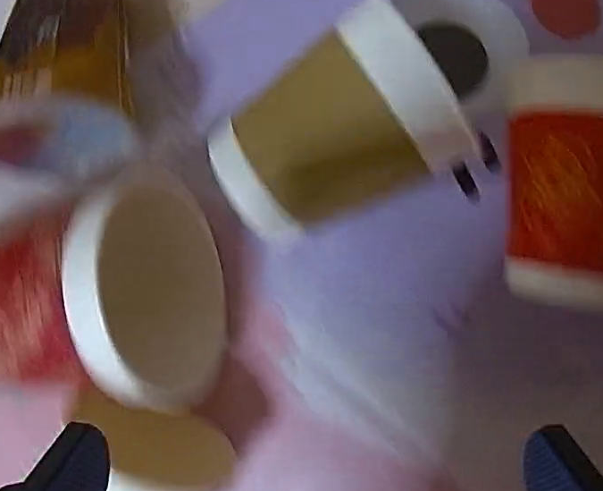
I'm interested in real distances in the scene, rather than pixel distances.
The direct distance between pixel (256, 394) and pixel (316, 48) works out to 15.0 centimetres.
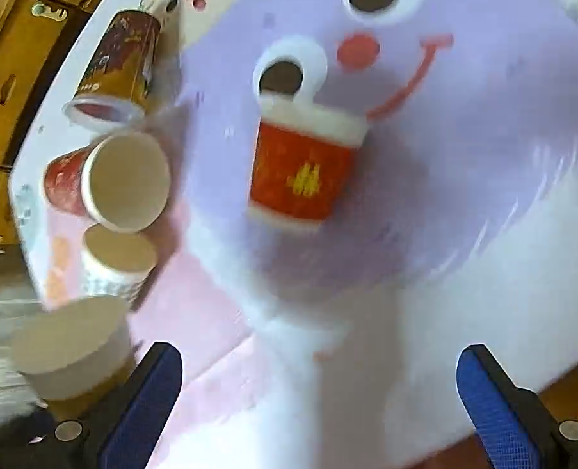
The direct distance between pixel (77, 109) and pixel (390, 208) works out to 31.4 centimetres.
